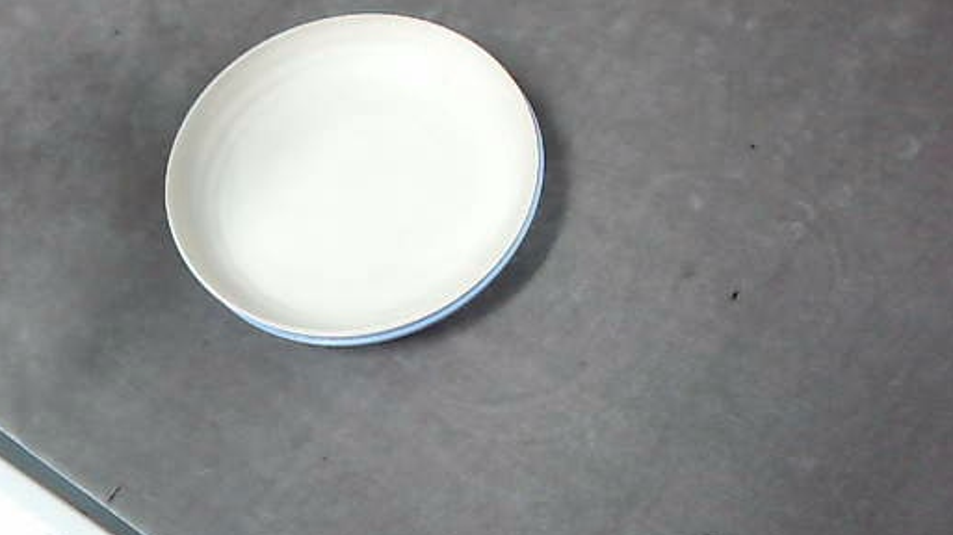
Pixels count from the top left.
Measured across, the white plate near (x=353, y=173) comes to 19.7 centimeters.
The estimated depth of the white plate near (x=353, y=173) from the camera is 47.4 centimeters.
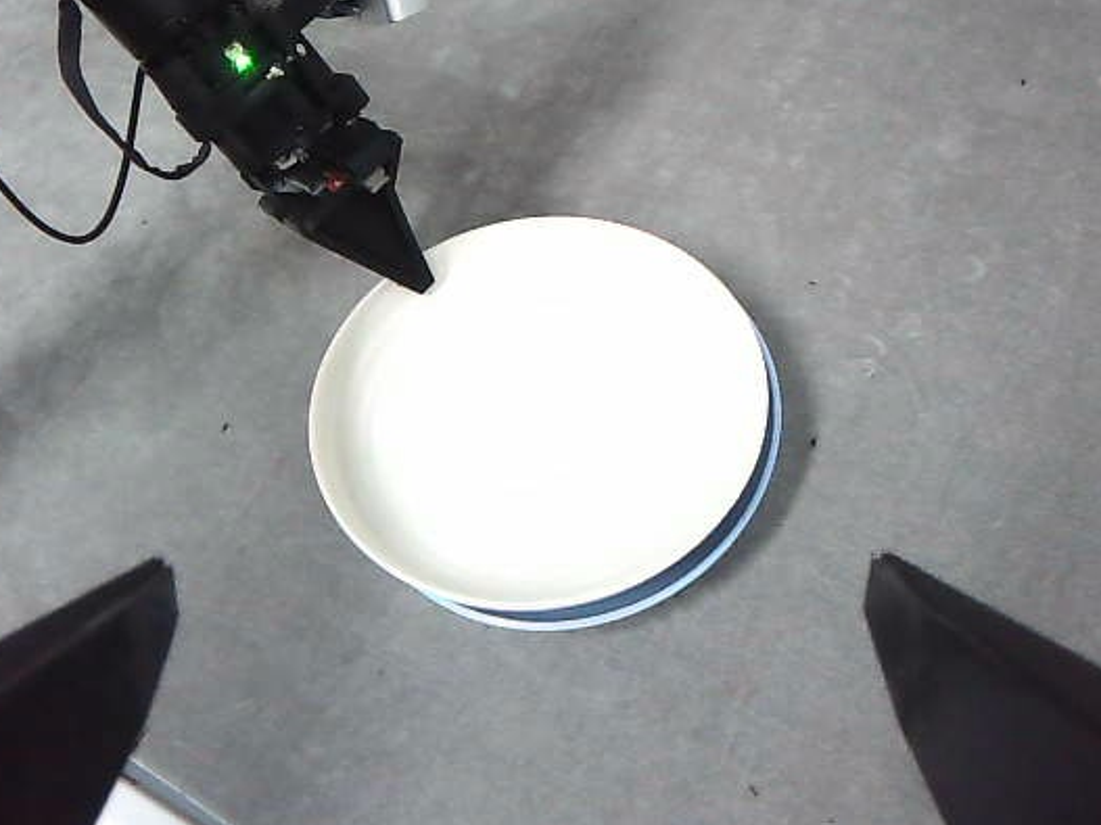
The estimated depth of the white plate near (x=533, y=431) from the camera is 44.2 centimeters.
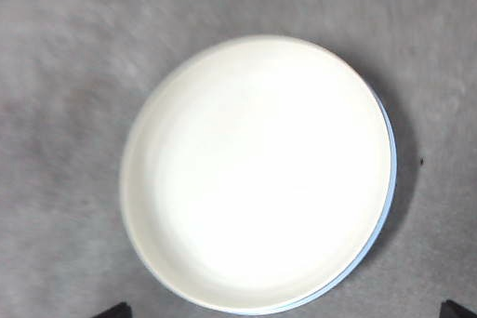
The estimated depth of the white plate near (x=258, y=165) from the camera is 32.6 centimeters.
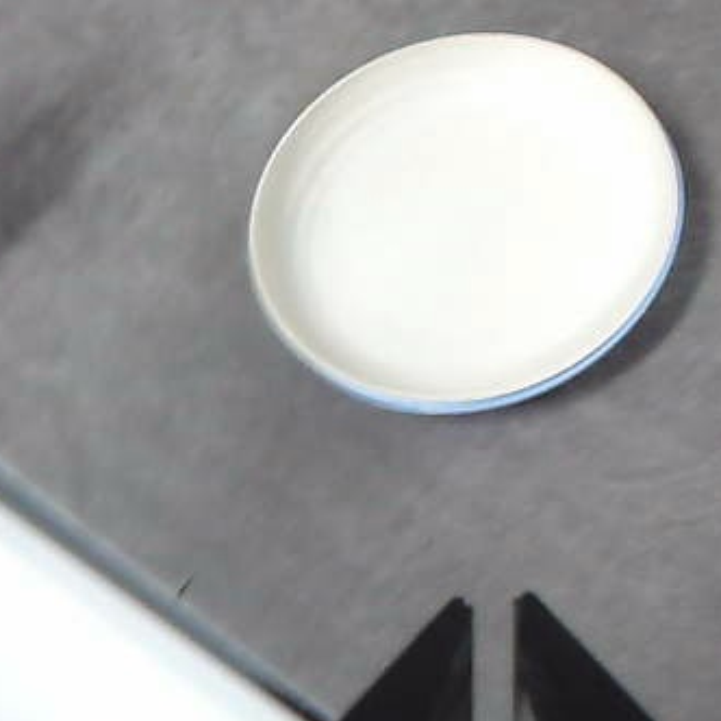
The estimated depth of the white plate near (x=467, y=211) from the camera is 48.3 centimeters.
